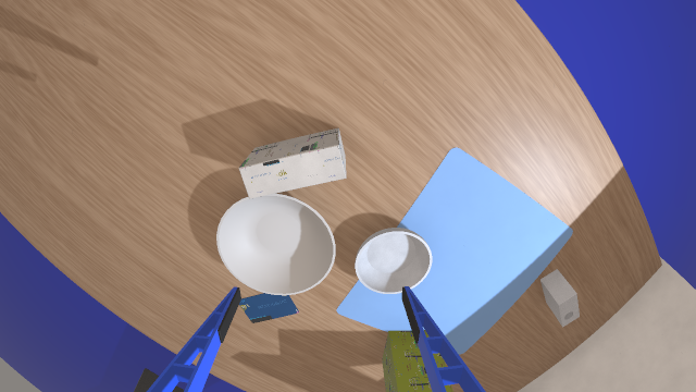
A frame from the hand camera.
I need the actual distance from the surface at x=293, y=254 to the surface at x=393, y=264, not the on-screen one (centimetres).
Roughly 13.8 centimetres.

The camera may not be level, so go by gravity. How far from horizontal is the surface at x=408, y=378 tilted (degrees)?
Roughly 90°.

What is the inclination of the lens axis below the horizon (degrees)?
Roughly 65°.

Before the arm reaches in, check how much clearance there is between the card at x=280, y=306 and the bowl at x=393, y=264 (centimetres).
Roughly 11.8 centimetres.

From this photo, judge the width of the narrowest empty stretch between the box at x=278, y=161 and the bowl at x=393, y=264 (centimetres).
Roughly 9.9 centimetres.

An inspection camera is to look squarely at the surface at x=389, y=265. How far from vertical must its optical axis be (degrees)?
Roughly 0°.

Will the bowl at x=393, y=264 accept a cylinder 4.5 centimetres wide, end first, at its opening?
Yes.

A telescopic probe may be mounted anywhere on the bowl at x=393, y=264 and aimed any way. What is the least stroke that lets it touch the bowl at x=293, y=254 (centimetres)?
Roughly 3.0 centimetres.

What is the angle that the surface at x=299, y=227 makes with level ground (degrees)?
Roughly 2°.

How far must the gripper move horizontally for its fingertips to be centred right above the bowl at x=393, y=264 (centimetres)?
Roughly 15.7 centimetres.

